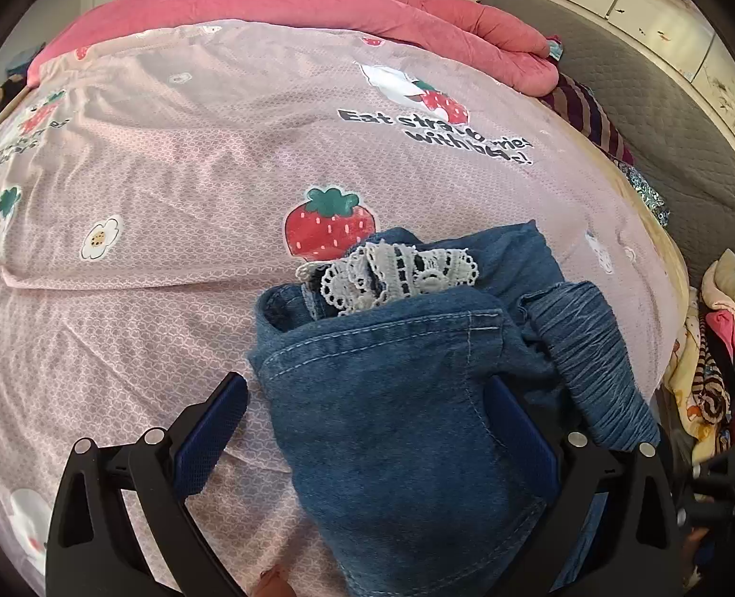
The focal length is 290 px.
**What depth would a depth sensor at the camera report for the surface at (404, 515)? Reply in plain English.**
Measured from the camera, the surface at (404, 515) is 2.8 in away.

**Please tell me the depth of the surface at (353, 243) as seen from the camera. Reply in plain English.**
Along the camera's viewing axis, the surface at (353, 243) is 6.8 in out.

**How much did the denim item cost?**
Can't tell from the photo.

**What's the camera depth reading for the pink strawberry bedsheet at (149, 221)? Reply in plain English.**
Seen from the camera, the pink strawberry bedsheet at (149, 221) lies at a depth of 5.4 in.

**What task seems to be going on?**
A gripper seems to be folding or picking up a denim garment on a bed.

**When you look at this picture and think about how far things are from the camera, which would you say is nearer, the surface at (171, 153) or the surface at (245, 373)? Reply in plain English.**
Of the surface at (171, 153) and the surface at (245, 373), the one in front from the camera's view is the surface at (245, 373).

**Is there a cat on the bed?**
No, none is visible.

